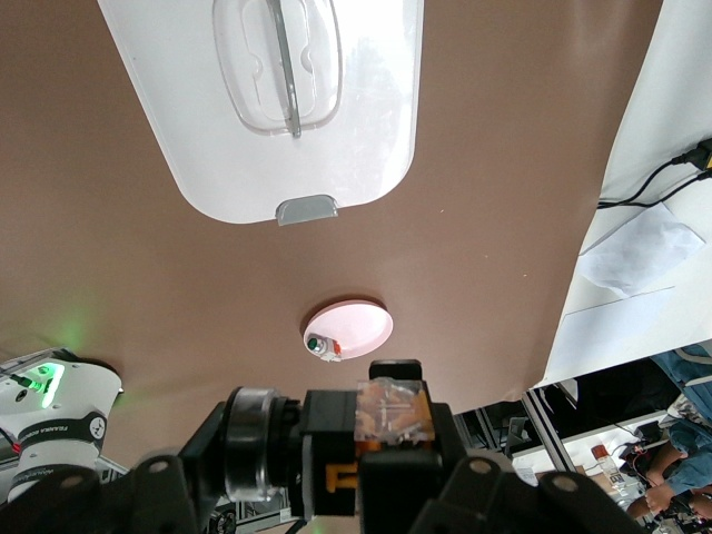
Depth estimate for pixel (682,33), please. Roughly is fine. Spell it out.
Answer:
five hundred seventy-seven millimetres
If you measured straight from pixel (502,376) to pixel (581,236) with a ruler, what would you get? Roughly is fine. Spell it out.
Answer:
five hundred forty-four millimetres
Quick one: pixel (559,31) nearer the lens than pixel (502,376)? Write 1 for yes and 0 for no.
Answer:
1
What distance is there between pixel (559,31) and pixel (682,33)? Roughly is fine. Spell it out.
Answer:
one hundred eighty-nine millimetres
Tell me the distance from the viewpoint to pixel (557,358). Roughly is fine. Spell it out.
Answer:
one thousand two hundred forty-nine millimetres
